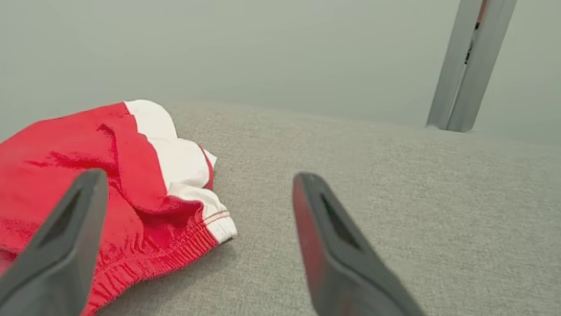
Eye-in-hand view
Between pixel column 296, row 278 and pixel column 511, row 35, the object deeper in the scene is pixel column 511, row 35.
Relative to the camera, pixel column 508, row 298 sits at a depth of 29.3 cm.
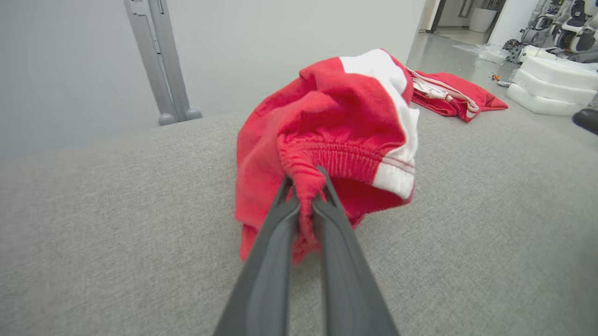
Between pixel column 389, row 114 and pixel column 80, row 107, the object deeper in the scene is pixel column 80, row 107.
Relative to the camera, pixel column 158, row 71 sits at a depth of 53.0 cm.
